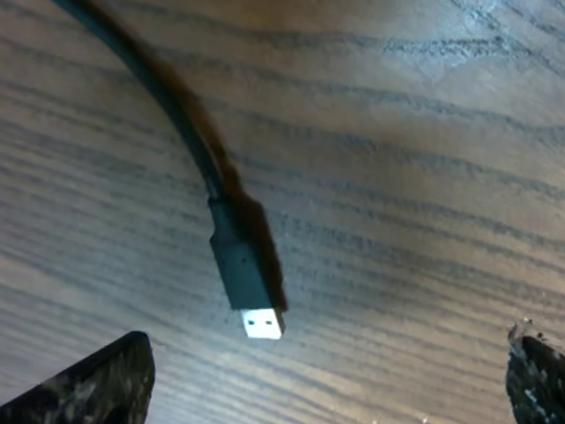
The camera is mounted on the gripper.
* **sensor-to-point at x=273, y=412 distance:** 16.2 centimetres
* **range to the point at x=473, y=206:** 11.6 centimetres
* **dist the point at x=273, y=412 to the point at x=539, y=55:** 14.8 centimetres
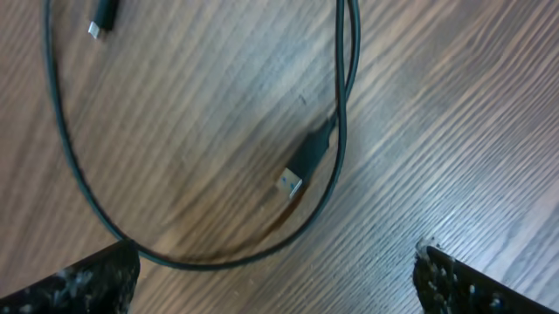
* **sensor-to-point at x=173, y=54 distance:** 16.6 centimetres
* **range to the point at x=106, y=145:** 17.6 centimetres
* **dist the point at x=214, y=59 to the point at x=63, y=95:** 9.9 centimetres
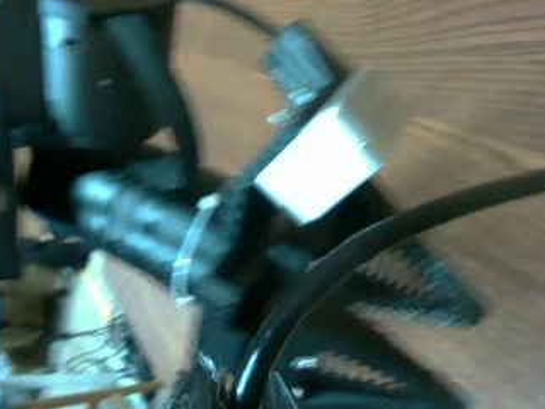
* **sensor-to-point at x=14, y=55 distance:** 18.4 centimetres
* **range to the point at x=280, y=152:** 18.1 centimetres
* **dist the point at x=200, y=385 to the point at x=14, y=55:** 15.0 centimetres
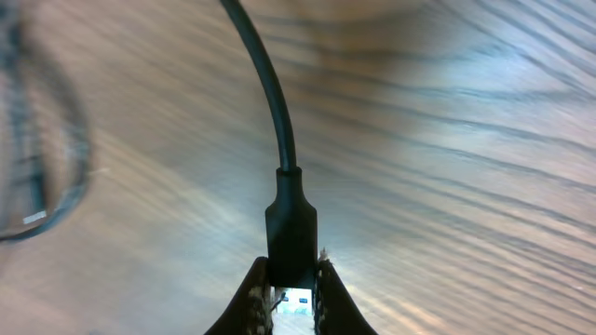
* **sensor-to-point at x=153, y=246 distance:** 17.7 centimetres
* **range to the point at x=60, y=226:** 18.5 centimetres
* **dist the point at x=153, y=246 to the point at x=60, y=226:** 6.3 centimetres
